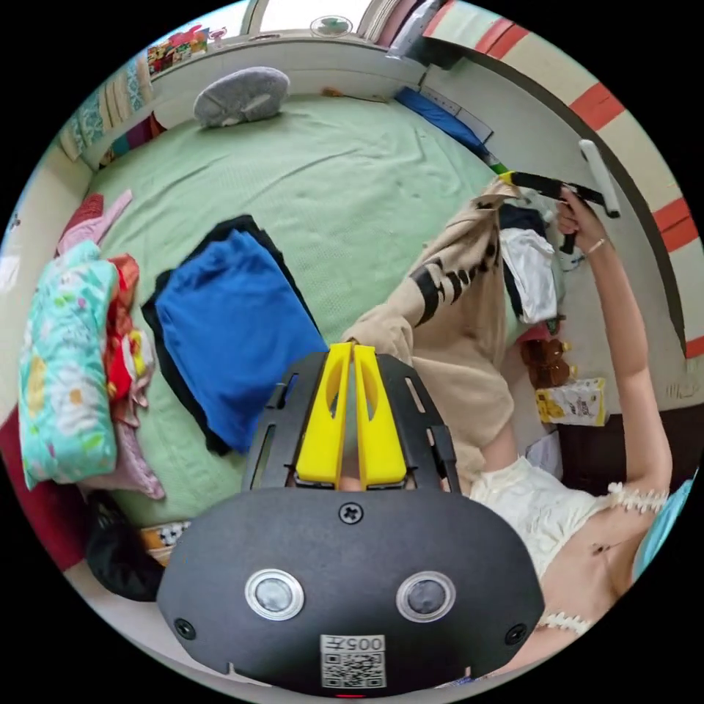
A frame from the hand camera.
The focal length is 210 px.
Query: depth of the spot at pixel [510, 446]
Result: 43.3 cm.
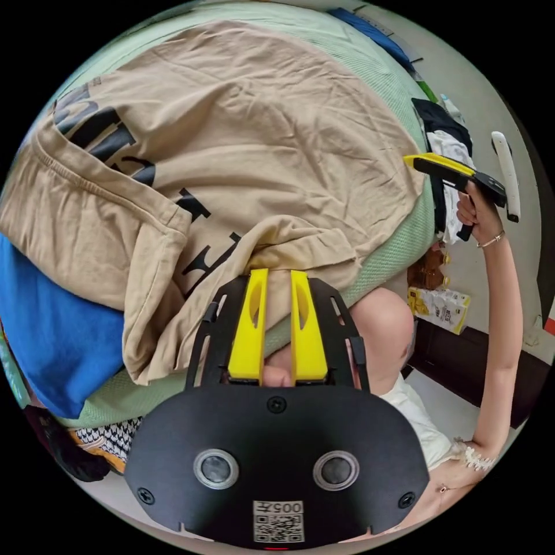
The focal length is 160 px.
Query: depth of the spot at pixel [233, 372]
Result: 6.1 cm.
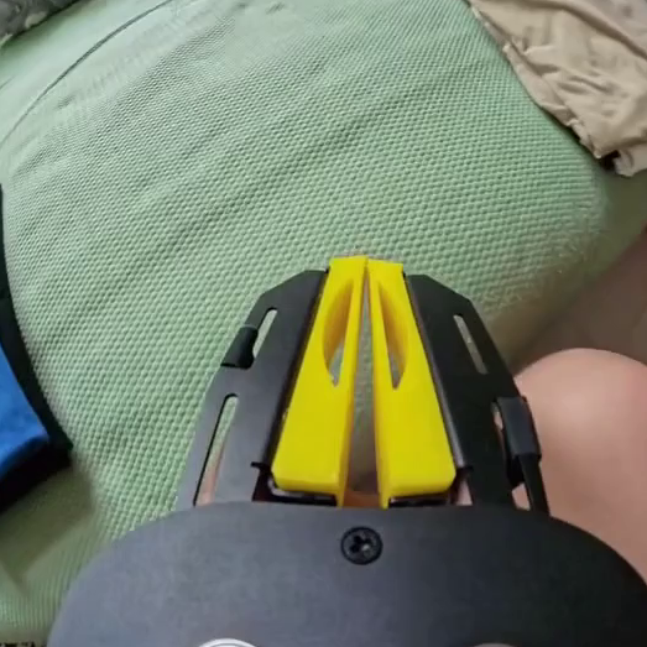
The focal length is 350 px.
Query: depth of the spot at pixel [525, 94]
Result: 29.0 cm.
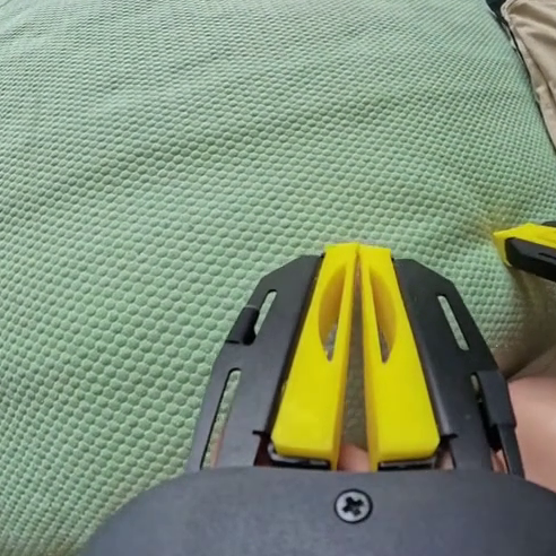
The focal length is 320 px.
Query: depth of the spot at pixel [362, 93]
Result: 23.3 cm.
